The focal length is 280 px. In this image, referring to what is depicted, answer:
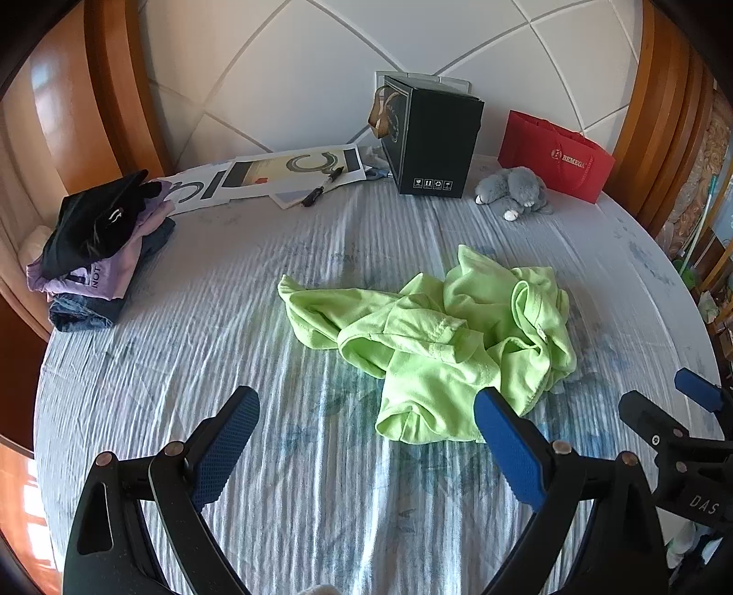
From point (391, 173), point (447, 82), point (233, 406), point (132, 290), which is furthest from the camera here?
point (447, 82)

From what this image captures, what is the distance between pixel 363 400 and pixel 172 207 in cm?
42.8

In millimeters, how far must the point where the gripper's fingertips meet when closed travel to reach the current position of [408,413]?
119

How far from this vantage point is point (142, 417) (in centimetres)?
23.1

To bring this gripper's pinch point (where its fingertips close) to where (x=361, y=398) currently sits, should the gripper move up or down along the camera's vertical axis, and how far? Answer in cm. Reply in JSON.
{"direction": "down", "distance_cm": 4.5}

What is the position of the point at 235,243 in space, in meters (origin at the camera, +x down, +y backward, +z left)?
(-0.104, -0.384, 0.194)

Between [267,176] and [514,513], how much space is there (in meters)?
0.643

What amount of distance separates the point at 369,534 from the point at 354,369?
0.159 m

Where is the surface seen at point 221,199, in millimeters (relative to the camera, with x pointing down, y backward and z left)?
(-215, -457, 270)

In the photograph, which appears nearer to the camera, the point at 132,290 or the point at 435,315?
the point at 435,315

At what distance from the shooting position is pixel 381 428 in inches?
9.18

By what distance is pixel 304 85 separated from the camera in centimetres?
54.9

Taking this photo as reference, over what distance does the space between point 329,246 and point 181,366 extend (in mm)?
244

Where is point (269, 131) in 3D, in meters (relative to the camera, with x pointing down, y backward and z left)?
(-0.514, -0.646, 0.269)

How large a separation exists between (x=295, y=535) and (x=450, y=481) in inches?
5.65

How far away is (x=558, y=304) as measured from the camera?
290mm

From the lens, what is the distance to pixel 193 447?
0.228 ft

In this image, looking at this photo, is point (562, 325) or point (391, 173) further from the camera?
point (391, 173)

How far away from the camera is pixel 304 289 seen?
11.60 inches

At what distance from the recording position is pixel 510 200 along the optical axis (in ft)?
1.349

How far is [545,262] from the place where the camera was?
0.369m

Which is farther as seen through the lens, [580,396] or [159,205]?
[159,205]

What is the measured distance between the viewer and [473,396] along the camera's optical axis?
21.8cm

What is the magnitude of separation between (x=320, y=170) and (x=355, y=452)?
0.493m

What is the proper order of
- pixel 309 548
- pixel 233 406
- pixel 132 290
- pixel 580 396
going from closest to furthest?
pixel 233 406 → pixel 309 548 → pixel 580 396 → pixel 132 290

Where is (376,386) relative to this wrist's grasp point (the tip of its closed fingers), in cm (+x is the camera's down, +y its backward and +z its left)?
(3.5, -13.3, -1.1)

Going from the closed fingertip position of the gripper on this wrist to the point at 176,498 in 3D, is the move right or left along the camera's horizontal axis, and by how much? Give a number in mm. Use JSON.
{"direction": "left", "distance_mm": 48}
